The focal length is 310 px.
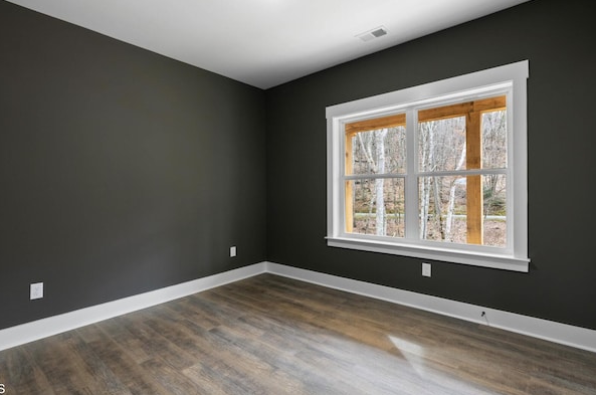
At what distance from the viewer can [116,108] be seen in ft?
9.86

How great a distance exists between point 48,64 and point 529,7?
4.03 m

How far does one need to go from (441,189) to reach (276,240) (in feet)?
7.56

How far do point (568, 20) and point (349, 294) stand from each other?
10.2ft

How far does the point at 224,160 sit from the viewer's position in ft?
13.2

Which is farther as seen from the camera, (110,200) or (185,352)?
(110,200)

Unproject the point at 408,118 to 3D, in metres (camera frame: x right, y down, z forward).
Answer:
(1.17, -0.85, 3.28)

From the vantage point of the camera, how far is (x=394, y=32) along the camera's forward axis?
116 inches

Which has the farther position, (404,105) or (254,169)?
(254,169)

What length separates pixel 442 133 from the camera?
123 inches

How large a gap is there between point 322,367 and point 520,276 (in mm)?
1810

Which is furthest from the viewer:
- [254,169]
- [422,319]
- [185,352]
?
[254,169]

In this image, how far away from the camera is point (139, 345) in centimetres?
238

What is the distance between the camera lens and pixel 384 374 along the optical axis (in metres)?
2.02

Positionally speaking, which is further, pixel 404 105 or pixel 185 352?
pixel 404 105

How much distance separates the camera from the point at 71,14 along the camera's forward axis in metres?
2.56

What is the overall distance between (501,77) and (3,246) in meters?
4.27

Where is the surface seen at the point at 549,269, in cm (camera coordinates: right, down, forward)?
(198, 57, 246)

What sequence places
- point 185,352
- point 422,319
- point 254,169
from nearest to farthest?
point 185,352
point 422,319
point 254,169

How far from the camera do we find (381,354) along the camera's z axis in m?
2.26

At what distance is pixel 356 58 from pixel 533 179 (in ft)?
7.12

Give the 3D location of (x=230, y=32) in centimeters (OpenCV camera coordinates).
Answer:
(-65, -158, 291)

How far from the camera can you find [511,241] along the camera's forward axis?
2697mm
